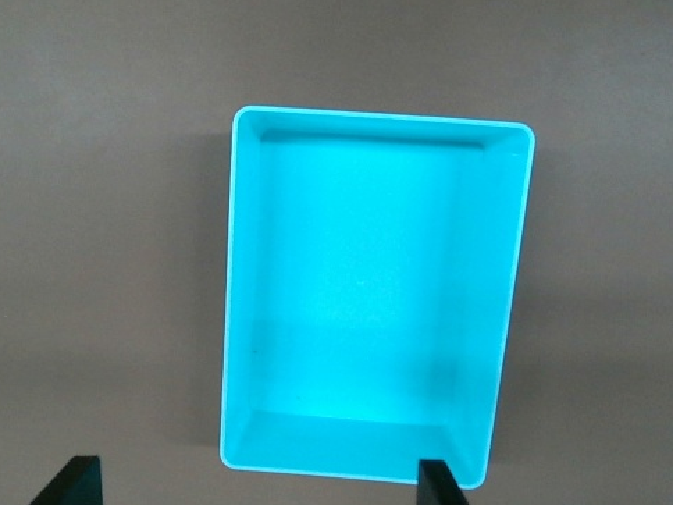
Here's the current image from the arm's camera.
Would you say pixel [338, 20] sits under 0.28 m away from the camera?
no
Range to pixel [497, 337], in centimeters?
about 47.1 cm
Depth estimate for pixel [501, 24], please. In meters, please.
about 0.524 m
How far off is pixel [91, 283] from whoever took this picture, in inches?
about 21.8 in
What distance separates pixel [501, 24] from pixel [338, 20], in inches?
about 6.0 in
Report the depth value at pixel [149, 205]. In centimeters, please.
about 54.3 cm
